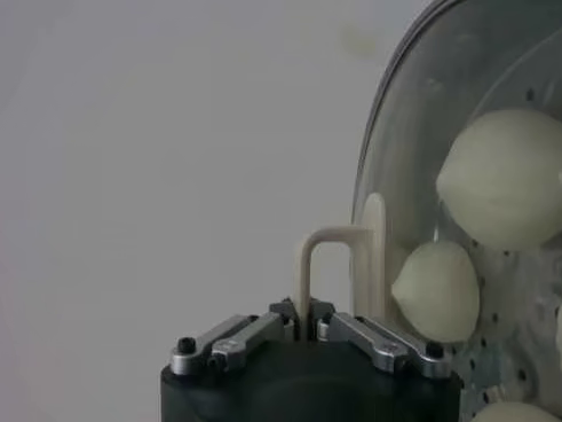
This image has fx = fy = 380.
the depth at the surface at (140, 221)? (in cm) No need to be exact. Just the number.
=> 50
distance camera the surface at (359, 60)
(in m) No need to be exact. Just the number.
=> 0.56
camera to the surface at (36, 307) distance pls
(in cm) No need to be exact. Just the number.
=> 47
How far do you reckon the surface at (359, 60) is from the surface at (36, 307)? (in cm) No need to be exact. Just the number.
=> 55
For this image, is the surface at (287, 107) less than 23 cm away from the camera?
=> no
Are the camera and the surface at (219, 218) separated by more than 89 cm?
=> no
